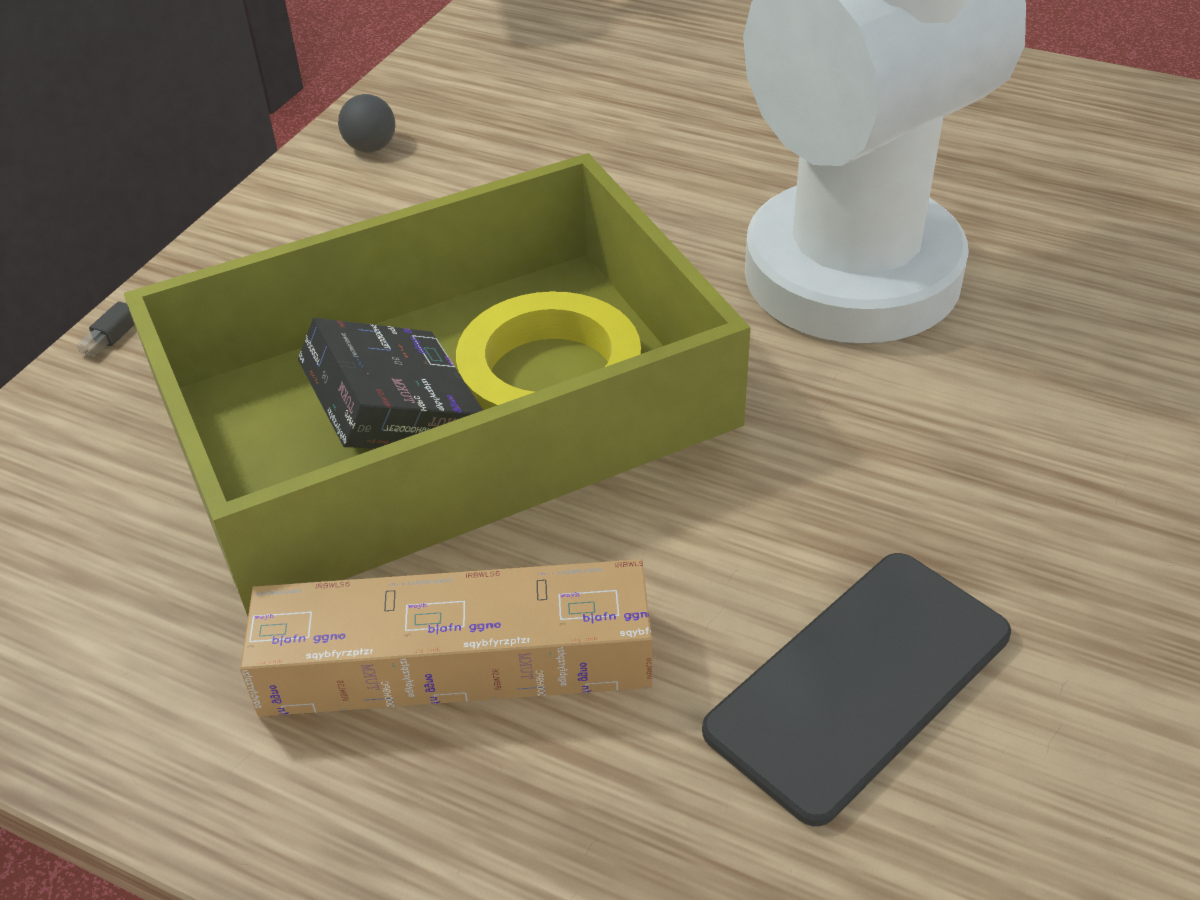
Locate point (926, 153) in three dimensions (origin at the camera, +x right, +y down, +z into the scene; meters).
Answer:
(0.190, -0.173, 0.766)

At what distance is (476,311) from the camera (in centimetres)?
85.1

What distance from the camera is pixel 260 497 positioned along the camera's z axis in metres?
0.640

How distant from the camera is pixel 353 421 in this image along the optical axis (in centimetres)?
70.4

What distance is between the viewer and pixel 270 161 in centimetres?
99.0

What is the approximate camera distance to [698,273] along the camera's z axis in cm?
75.5

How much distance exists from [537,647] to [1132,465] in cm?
36.2

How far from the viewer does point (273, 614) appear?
63.2cm

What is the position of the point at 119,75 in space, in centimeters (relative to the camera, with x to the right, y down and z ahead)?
(-47.7, -37.2, 130.5)

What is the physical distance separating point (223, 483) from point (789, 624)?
0.328 metres

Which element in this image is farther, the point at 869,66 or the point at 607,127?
the point at 607,127

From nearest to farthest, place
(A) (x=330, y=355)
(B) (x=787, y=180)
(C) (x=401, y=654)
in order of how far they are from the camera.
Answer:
1. (C) (x=401, y=654)
2. (A) (x=330, y=355)
3. (B) (x=787, y=180)

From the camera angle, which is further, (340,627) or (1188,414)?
(1188,414)

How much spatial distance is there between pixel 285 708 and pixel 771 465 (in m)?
0.298

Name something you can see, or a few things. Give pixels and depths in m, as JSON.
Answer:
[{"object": "phone", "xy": [855, 687], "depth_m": 0.631}, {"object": "box", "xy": [382, 381], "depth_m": 0.726}]

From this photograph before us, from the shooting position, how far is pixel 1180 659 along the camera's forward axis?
64.7cm

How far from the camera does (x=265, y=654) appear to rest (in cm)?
61.6

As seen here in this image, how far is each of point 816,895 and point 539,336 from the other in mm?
393
